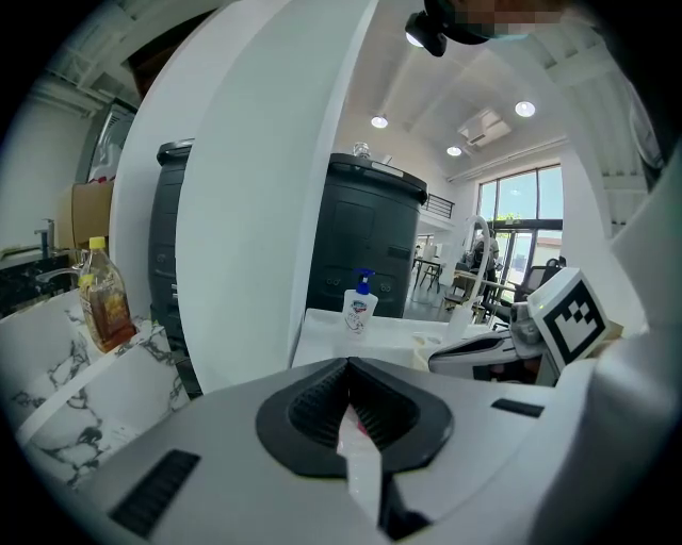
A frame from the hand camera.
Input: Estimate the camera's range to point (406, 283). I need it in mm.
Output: 725 millimeters
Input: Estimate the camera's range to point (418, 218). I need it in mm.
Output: 681 millimeters
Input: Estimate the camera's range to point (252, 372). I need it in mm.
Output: 244 millimeters
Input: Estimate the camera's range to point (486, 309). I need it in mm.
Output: 1250 millimeters
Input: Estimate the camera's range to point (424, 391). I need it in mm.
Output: 60 millimeters
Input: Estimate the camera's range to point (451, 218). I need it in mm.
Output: 5434 millimeters
